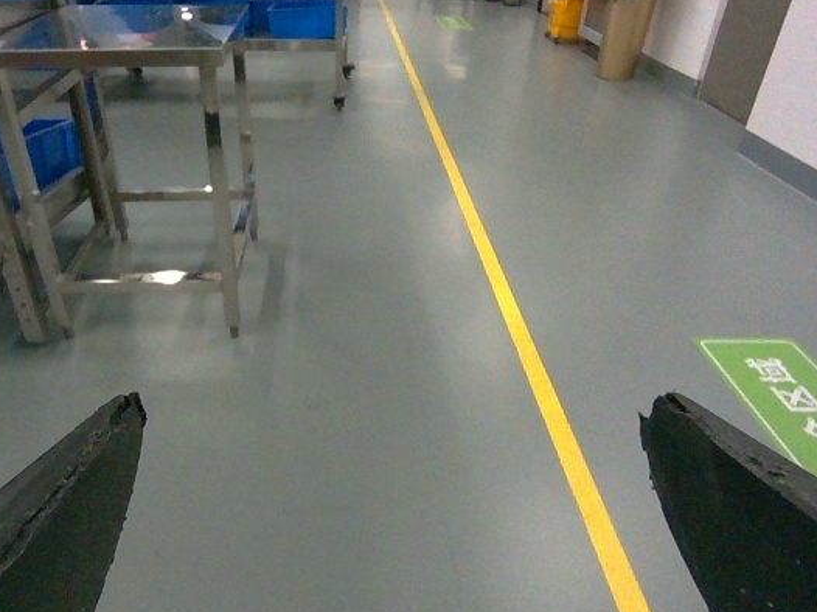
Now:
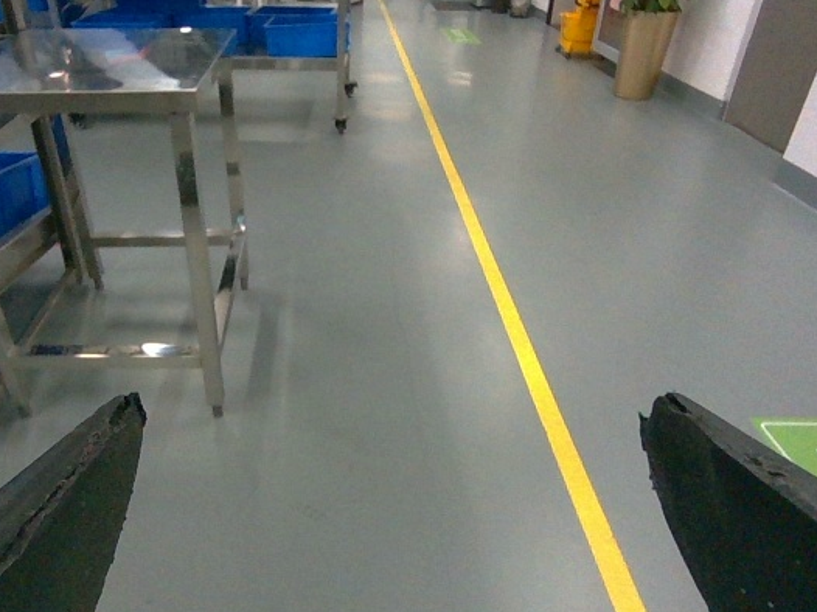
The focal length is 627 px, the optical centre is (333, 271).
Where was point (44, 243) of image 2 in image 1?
[76, 197]
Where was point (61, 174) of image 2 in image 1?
[93, 136]
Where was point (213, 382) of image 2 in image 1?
[232, 306]
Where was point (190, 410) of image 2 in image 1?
[211, 332]
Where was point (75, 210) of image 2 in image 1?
[104, 168]
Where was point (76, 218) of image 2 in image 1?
[105, 175]
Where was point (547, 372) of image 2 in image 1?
[520, 304]
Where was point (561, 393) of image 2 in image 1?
[532, 320]
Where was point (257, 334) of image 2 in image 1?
[266, 276]
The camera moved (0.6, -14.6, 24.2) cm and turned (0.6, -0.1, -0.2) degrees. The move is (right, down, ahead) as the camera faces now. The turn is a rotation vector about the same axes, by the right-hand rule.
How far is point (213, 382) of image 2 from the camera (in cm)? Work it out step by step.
Match in image 1: (232, 306)
Lens distortion: small
Corrected for the turn = (232, 306) rotated by (-0.6, 0.1, 0.2) degrees = (233, 312)
Shift in y = 312 - 382 = -70 px
Pixels from centre = 312 - 271 = 41 px
Depth = (focal length × move down - pixels from centre × move ahead) / shift = (627 × (-14.6) - 41 × 24.2) / (-70) = (-9154.2 - 992.2) / (-70) = -10146.4 / (-70) = 144.9 cm
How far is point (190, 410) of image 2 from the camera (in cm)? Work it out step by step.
Match in image 1: (211, 332)
Lens distortion: small
Corrected for the turn = (211, 332) rotated by (-0.6, 0.1, 0.2) degrees = (212, 338)
Shift in y = 338 - 410 = -72 px
Pixels from centre = 338 - 271 = 67 px
Depth = (focal length × move down - pixels from centre × move ahead) / shift = (627 × (-14.6) - 67 × 24.2) / (-72) = (-9154.2 - 1621.4) / (-72) = -10775.6 / (-72) = 149.7 cm
